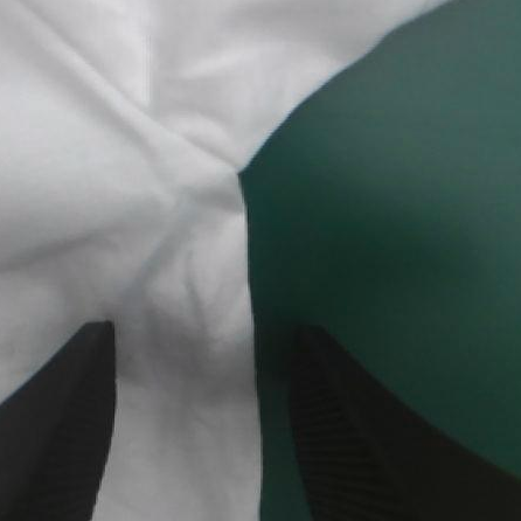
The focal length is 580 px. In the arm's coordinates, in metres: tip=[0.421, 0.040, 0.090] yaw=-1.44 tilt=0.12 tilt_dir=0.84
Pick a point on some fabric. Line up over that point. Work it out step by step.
Fabric: at (42, 124)
Going straight down, the gripper lands at: (205, 346)
Gap right in the picture ≈ -0.033 m
Gap up in the picture ≈ 0.051 m
Picture right, in the arm's axes = (cos(yaw), sin(yaw)) = (cos(-1.44), sin(-1.44)) = (0.130, -0.991)
Picture up, in the arm's axes = (-sin(yaw), cos(yaw)) = (0.991, 0.130)
Move = gap right * picture right + gap up * picture up = -0.033 * (0.130, -0.991) + 0.051 * (0.991, 0.130) = (0.046, 0.039) m
New position = tip + move = (0.421, 0.040) + (0.046, 0.039) = (0.467, 0.079) m
Distance to move = sqrt(0.046^2 + 0.039^2) = 0.060 m
Lined up before moving (within 0.02 m)? 0.060 >= 0.02, so no
